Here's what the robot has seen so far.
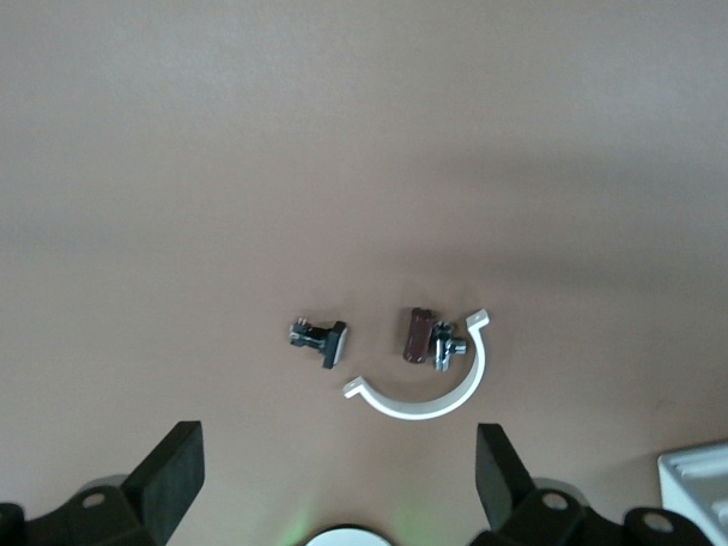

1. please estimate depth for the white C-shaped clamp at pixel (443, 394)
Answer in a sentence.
The white C-shaped clamp at pixel (443, 394) is at a depth of 59.2 cm.
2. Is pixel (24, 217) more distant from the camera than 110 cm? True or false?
false
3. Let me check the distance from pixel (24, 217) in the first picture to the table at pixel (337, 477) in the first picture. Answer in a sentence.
Taking depth into account, pixel (24, 217) in the first picture and the table at pixel (337, 477) in the first picture are 50.8 cm apart.
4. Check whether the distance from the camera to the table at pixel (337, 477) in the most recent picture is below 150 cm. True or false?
true
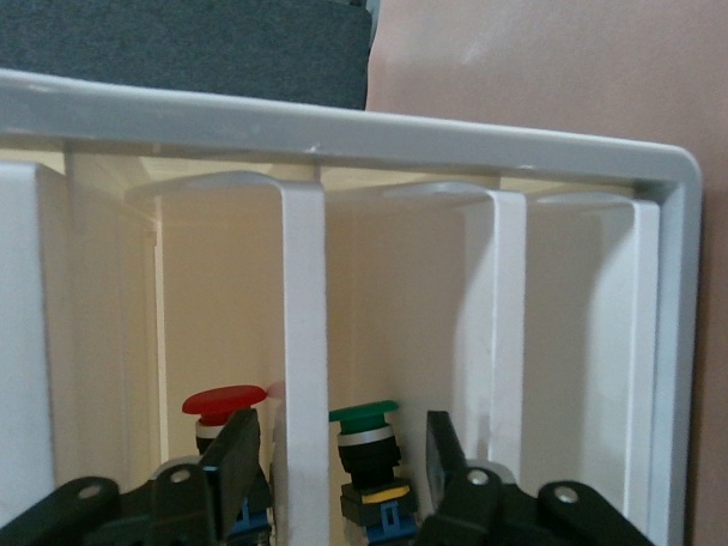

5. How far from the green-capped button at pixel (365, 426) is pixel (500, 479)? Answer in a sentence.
The Euclidean distance from pixel (500, 479) to the green-capped button at pixel (365, 426) measures 12.4 cm.
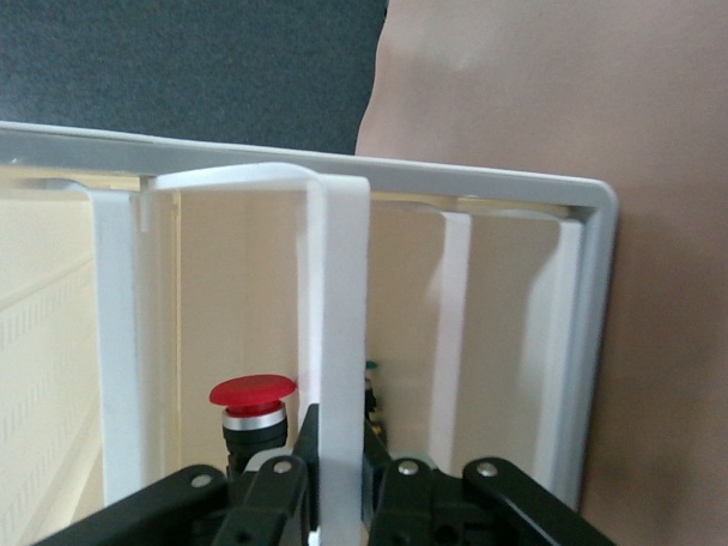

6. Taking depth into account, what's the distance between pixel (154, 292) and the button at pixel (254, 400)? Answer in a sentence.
Pixel (154, 292) and the button at pixel (254, 400) sit about 6.4 cm from each other.
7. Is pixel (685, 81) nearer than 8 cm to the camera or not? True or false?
false
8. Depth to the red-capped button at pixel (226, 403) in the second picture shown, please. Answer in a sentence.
The red-capped button at pixel (226, 403) in the second picture shown sits 19.9 cm from the camera.
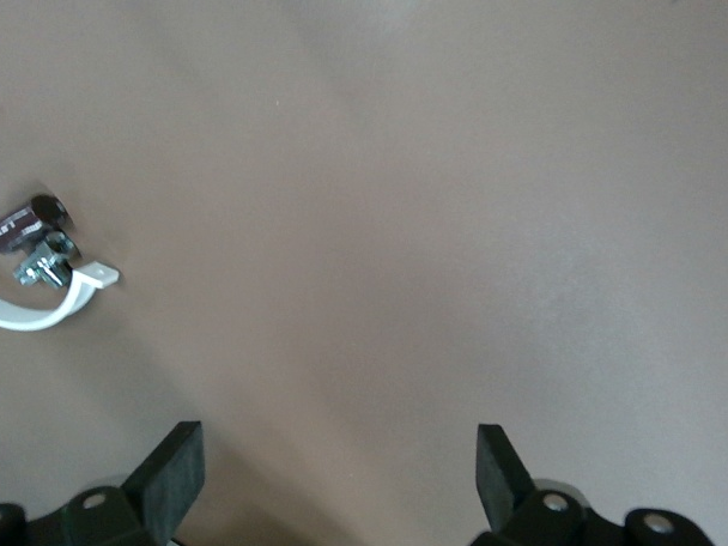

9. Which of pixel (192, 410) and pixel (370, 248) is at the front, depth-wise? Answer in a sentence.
Of the two, pixel (192, 410) and pixel (370, 248), the one nearest the camera is pixel (370, 248).
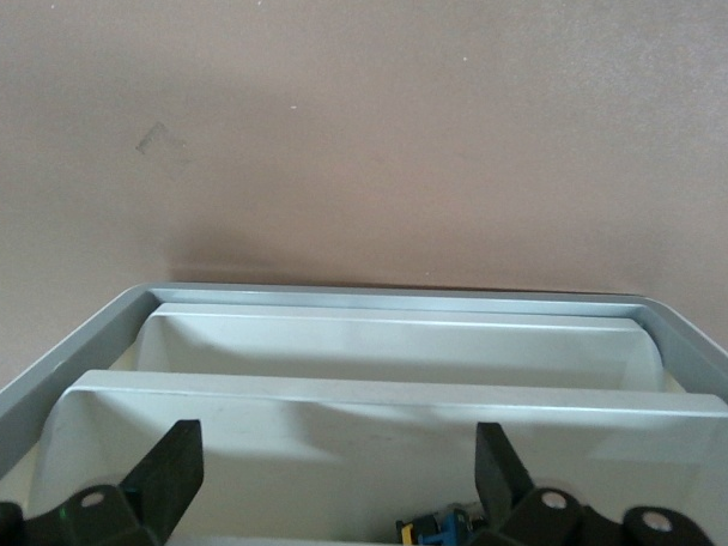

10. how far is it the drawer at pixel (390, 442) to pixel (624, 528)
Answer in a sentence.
The straight-line distance between the drawer at pixel (390, 442) and pixel (624, 528) is 9.1 cm.
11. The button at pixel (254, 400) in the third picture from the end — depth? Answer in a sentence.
Measured from the camera, the button at pixel (254, 400) in the third picture from the end is 20.6 cm away.
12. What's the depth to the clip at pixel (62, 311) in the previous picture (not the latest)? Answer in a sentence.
Looking through the camera, the clip at pixel (62, 311) in the previous picture (not the latest) is about 40.3 cm away.
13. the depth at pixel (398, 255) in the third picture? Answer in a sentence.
Measured from the camera, pixel (398, 255) in the third picture is 26.1 cm away.
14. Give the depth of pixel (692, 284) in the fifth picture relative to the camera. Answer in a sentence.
From the lens, pixel (692, 284) in the fifth picture is about 23.9 cm away.
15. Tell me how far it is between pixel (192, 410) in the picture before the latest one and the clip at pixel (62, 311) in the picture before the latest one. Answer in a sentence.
The distance separating pixel (192, 410) in the picture before the latest one and the clip at pixel (62, 311) in the picture before the latest one is roughly 14.9 cm.
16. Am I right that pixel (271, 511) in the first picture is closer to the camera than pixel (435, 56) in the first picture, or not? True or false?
false
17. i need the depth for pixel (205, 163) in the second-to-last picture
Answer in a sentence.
The distance from the camera to pixel (205, 163) in the second-to-last picture is 35.9 cm.
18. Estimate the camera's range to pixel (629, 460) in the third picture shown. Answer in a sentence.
The z-distance from the camera to pixel (629, 460) in the third picture shown is 22.0 cm.
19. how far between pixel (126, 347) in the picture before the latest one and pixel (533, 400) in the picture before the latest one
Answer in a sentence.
distance from pixel (126, 347) in the picture before the latest one to pixel (533, 400) in the picture before the latest one is roughly 37.6 cm
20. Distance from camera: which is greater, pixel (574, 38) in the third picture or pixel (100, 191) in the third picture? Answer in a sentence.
Comparing pixel (574, 38) in the third picture with pixel (100, 191) in the third picture, the object at greater depth is pixel (574, 38) in the third picture.
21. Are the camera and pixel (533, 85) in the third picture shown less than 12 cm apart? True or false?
false
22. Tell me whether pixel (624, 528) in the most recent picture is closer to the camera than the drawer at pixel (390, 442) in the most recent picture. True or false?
true
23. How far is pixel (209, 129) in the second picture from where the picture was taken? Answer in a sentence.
The scene depth at pixel (209, 129) in the second picture is 11.2 cm.
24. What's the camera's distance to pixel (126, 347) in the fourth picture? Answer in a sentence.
Pixel (126, 347) in the fourth picture has a depth from the camera of 43.8 cm.
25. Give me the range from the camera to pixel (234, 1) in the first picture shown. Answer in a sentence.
Pixel (234, 1) in the first picture shown appears at a camera distance of 44.9 cm.
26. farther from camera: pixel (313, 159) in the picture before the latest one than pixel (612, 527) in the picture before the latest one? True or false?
true
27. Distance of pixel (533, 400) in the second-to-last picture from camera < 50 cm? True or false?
true
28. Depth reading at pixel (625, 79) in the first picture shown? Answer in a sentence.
The depth of pixel (625, 79) in the first picture shown is 46.0 cm.
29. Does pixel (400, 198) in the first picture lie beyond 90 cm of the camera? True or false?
false
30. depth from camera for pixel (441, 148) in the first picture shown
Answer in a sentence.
The camera sees pixel (441, 148) in the first picture shown at a depth of 48.9 cm.
